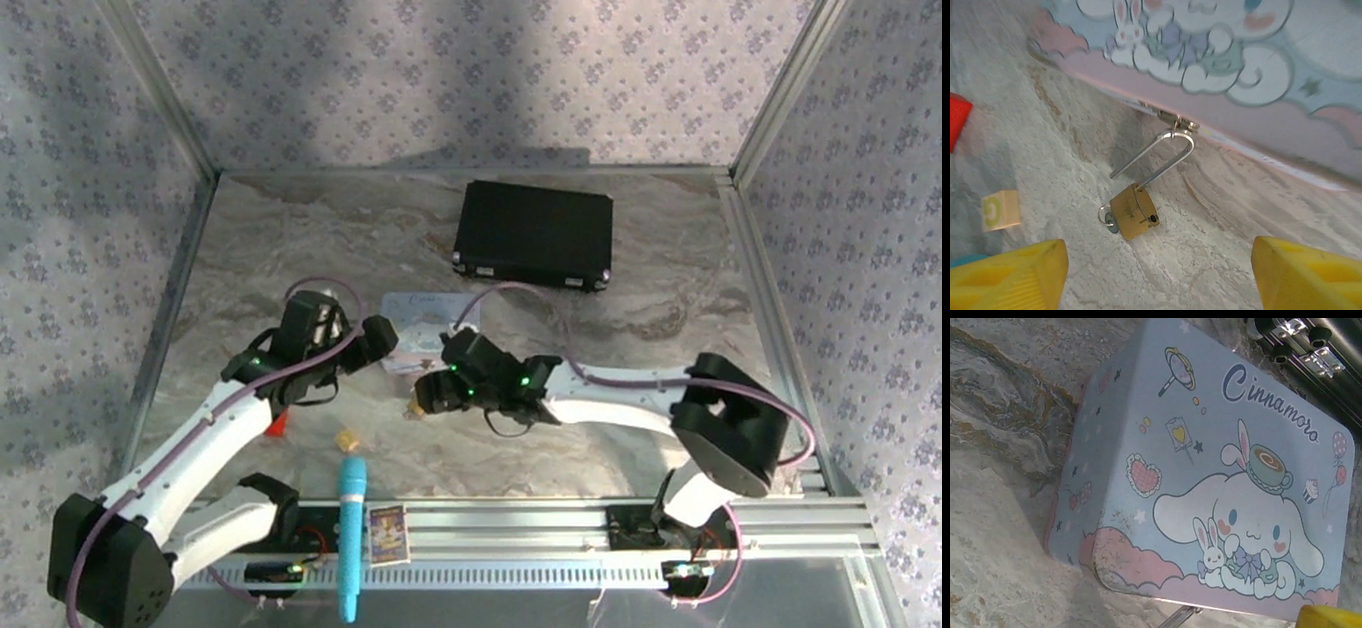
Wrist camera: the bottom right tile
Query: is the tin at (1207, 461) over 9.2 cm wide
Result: yep
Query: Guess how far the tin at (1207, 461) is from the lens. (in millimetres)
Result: 166
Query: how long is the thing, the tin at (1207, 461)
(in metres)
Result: 0.181
